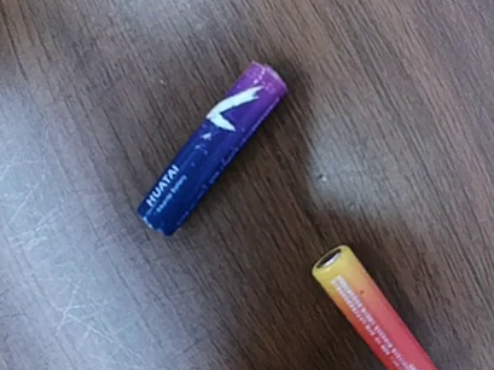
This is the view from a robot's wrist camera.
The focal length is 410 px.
Horizontally speaking, is the purple battery seen at (x=211, y=148) between the red battery seen at (x=376, y=321) and the left edge of the image?
yes

To slide the red battery seen at (x=376, y=321) until it touches the purple battery seen at (x=211, y=148), which way, left or right, must the red battery seen at (x=376, y=321) be pushed as seen in the image?
left

